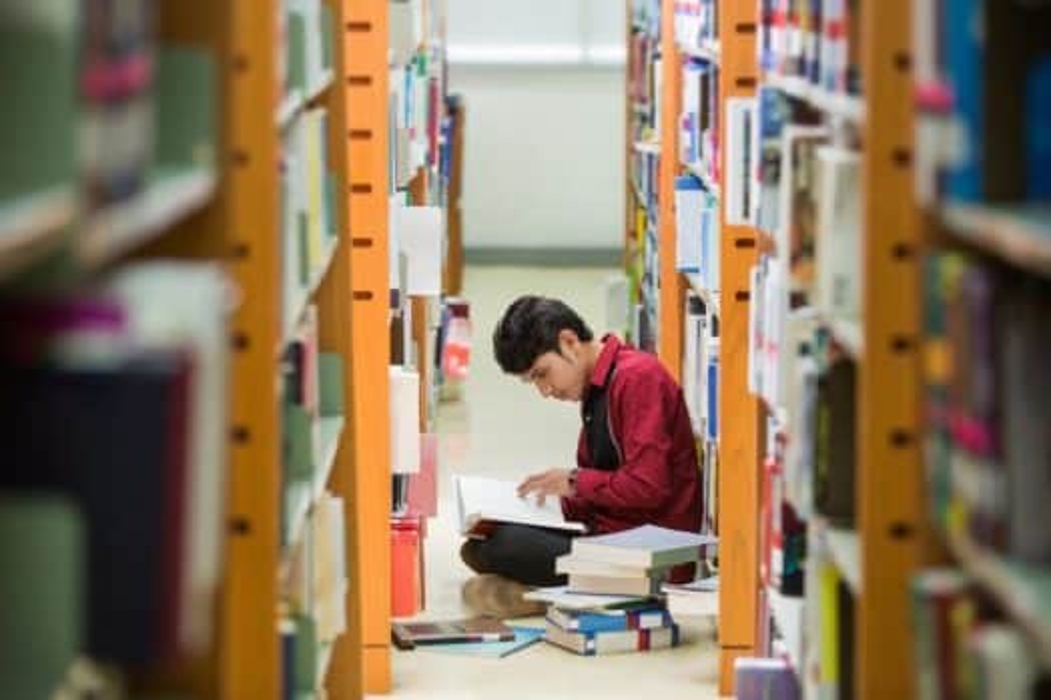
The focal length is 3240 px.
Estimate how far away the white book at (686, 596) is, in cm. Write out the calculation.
Opposite edges: (662, 589), (717, 589)
True size ~ 13.5 cm
Size in pixels = 717 - 662 = 55 px
Depth = focal length * true size / size in pixels = 3240 * 13.5 / 55 = 795.3 cm
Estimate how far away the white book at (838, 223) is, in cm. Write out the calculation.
Opposite edges: (839, 148), (838, 315)
True size ~ 24.3 cm
Size in pixels = sqrt((839 - 838)**2 + (315 - 148)**2) = 167 px
Depth = focal length * true size / size in pixels = 3240 * 24.3 / 167 = 471.4 cm
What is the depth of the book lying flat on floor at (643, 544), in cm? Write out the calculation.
Opposite edges: (572, 545), (714, 545)
True size ~ 35.3 cm
Size in pixels = 714 - 572 = 142 px
Depth = focal length * true size / size in pixels = 3240 * 35.3 / 142 = 805.4 cm
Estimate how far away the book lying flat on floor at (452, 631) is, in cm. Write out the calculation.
Opposite edges: (390, 635), (513, 630)
True size ~ 30.7 cm
Size in pixels = sqrt((513 - 390)**2 + (635 - 630)**2) = 123 px
Depth = focal length * true size / size in pixels = 3240 * 30.7 / 123 = 808.7 cm
